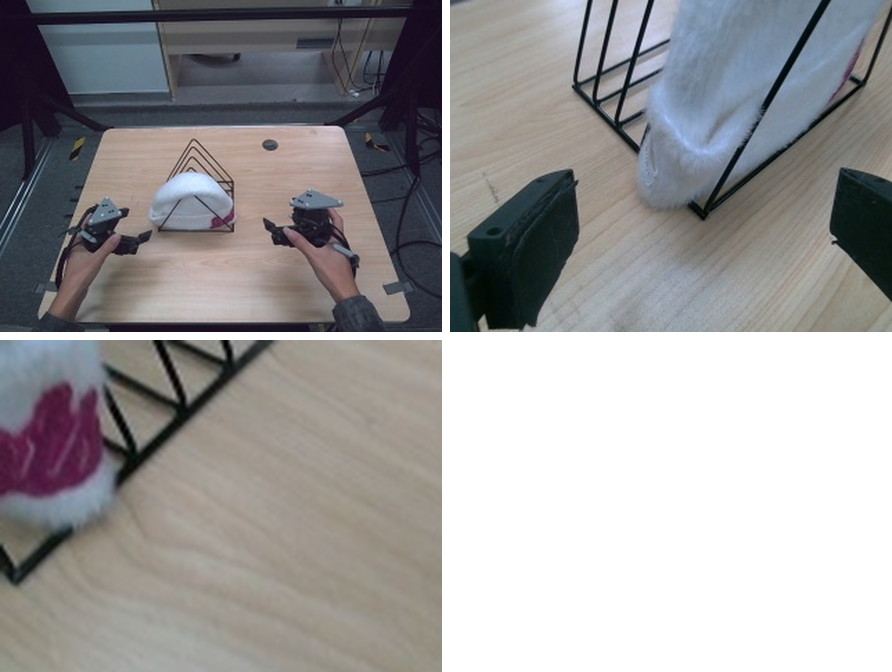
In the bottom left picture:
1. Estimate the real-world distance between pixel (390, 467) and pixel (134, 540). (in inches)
4
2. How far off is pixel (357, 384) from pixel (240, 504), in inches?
3
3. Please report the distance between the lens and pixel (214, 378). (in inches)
12
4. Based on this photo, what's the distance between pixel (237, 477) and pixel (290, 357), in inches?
3
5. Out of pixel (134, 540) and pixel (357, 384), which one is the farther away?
pixel (357, 384)
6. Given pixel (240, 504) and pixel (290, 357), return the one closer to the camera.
pixel (240, 504)
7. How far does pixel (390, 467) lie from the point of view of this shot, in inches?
11
